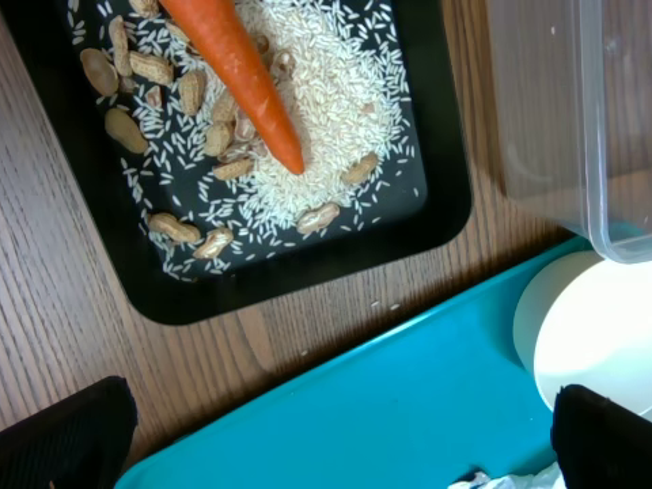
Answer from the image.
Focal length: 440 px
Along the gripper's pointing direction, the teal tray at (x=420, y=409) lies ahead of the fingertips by 16.0 cm.
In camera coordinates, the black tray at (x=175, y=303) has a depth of 24.2 cm.
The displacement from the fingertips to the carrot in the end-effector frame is 5.2 cm left, 6.5 cm up and 15.2 cm forward.
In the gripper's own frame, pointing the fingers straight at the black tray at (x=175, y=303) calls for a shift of 9.3 cm left and 6.3 cm down.
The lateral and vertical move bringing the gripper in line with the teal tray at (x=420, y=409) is 5.4 cm right and 17.2 cm down.
